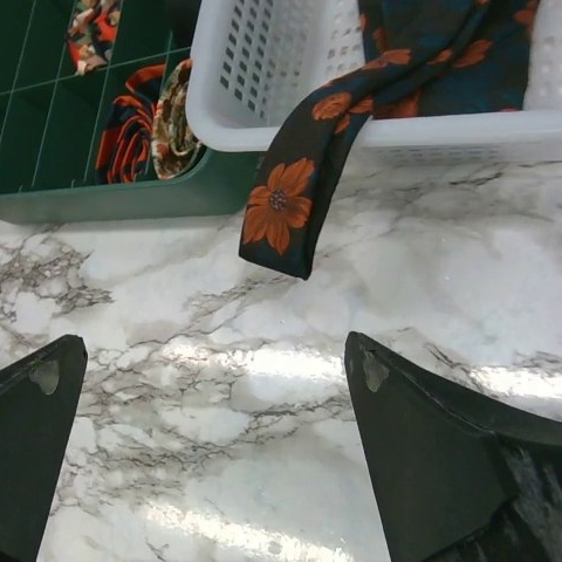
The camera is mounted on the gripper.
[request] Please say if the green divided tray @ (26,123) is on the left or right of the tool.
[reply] left
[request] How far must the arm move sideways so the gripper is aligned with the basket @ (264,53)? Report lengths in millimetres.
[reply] 31 to the right
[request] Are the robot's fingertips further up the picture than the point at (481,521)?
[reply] yes
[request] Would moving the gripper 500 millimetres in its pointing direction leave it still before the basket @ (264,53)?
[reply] no
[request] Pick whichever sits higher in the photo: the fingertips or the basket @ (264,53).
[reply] the basket @ (264,53)
